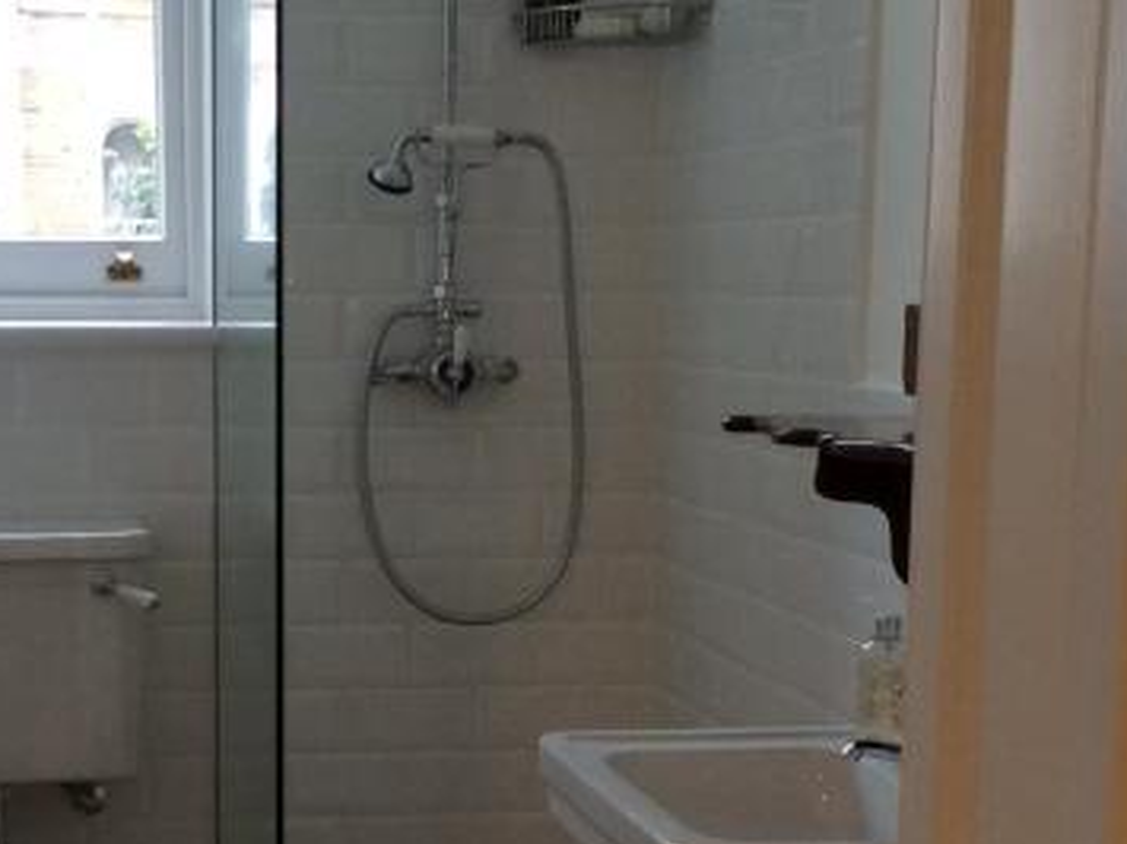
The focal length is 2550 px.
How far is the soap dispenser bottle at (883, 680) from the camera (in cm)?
255.9
